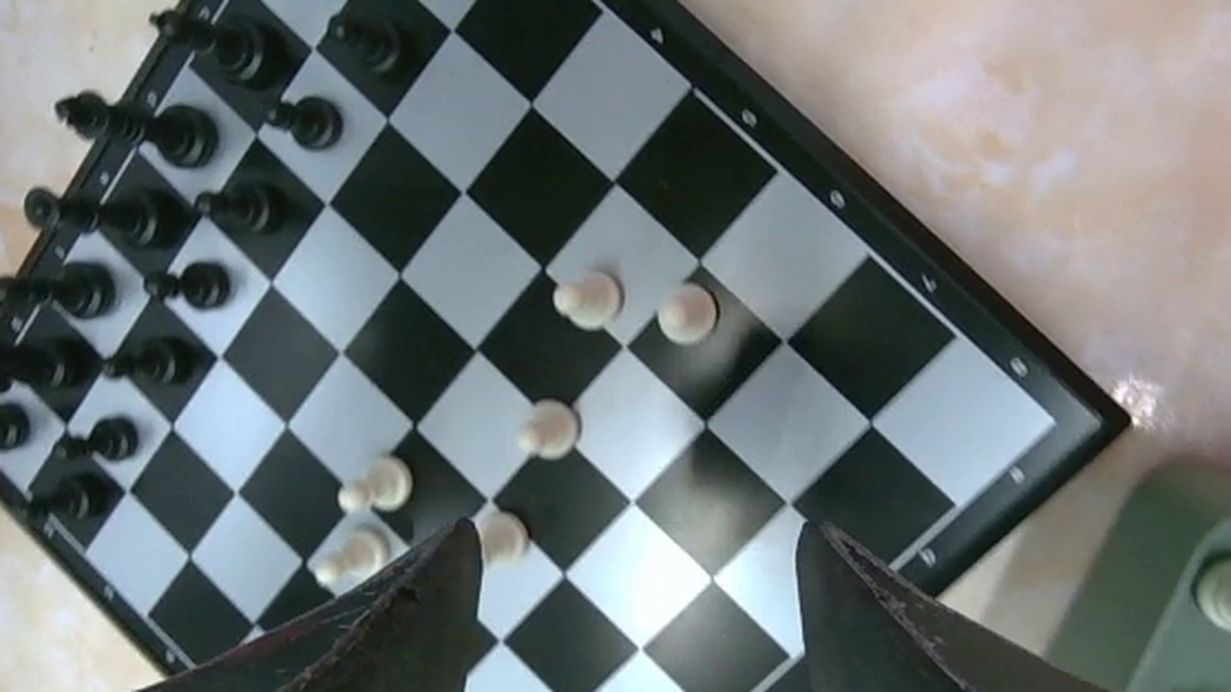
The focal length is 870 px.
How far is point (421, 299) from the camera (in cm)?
25.5
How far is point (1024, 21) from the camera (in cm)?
22.2
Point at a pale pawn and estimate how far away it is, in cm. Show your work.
Pixel: (387, 483)
Edge pixels: (348, 484), (412, 484)
Span in pixels = 412 − 348 = 64 px
Actual span ≈ 2.0 cm
Depth = focal length × actual span ÷ span in pixels = 870 × 2.0 ÷ 64 = 27.2 cm
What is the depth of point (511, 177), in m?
0.244
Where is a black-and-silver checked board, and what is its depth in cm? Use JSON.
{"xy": [569, 129], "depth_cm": 23.8}
